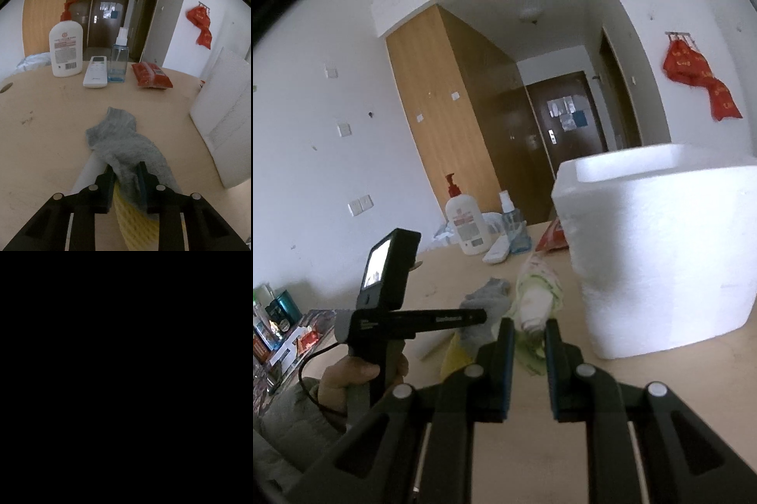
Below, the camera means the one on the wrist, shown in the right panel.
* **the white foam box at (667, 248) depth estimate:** 127 mm
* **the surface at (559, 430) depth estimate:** 148 mm
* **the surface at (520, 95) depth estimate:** 2904 mm
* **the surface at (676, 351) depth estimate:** 164 mm
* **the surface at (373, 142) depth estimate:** 1363 mm
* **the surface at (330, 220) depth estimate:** 1059 mm
